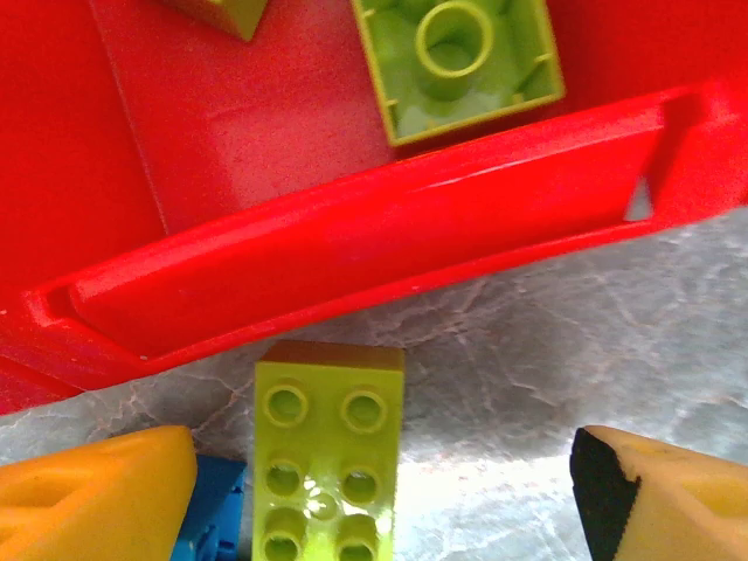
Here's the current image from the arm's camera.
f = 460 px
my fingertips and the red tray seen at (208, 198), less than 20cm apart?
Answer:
Yep
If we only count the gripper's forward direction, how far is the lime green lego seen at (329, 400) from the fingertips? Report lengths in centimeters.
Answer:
0.8
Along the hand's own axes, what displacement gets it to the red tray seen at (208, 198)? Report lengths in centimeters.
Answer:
left 4.0 / up 4.2 / forward 3.8
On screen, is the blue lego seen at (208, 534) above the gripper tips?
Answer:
Nope
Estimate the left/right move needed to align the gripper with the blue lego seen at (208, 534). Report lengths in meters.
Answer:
left 0.036
